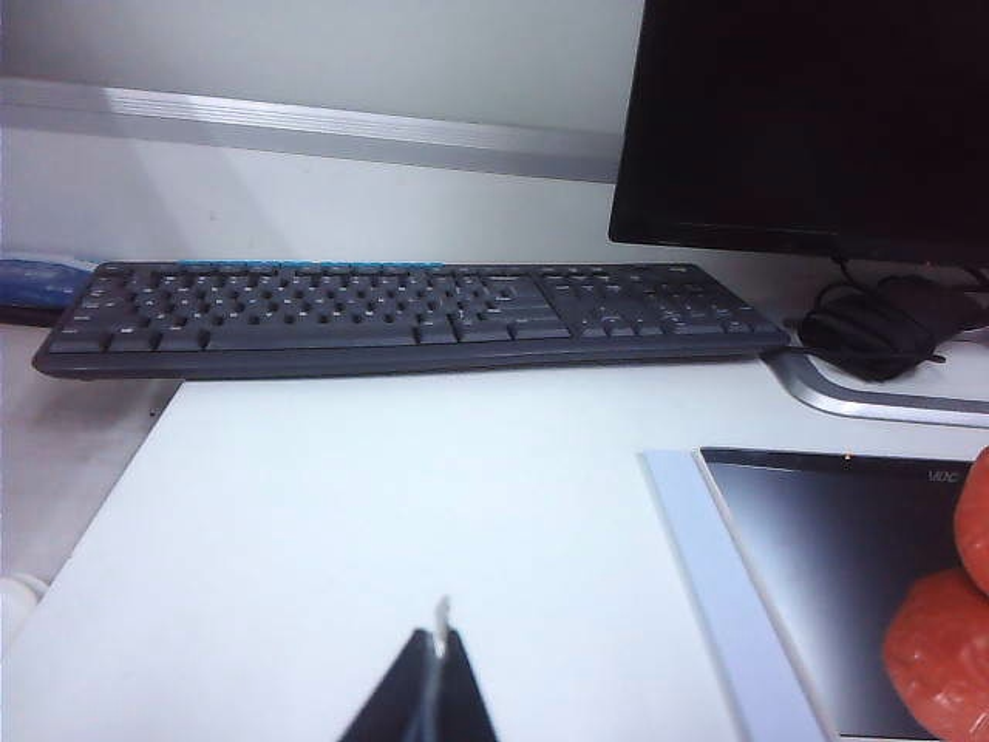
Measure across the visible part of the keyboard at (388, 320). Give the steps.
Real size ≈ 42.9 cm
Edge pixels: (59, 320), (765, 320)
Apparent size = 765 - 59 = 706 px
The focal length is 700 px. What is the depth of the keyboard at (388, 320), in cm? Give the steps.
Depth = focal length · real size / apparent size = 700 · 42.9 / 706 = 42.5 cm
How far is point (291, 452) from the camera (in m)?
0.335
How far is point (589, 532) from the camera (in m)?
0.306
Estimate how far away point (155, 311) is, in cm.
40.7
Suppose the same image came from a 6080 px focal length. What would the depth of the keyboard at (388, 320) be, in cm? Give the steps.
Depth = focal length · real size / apparent size = 6080 · 42.9 / 706 = 369.5 cm
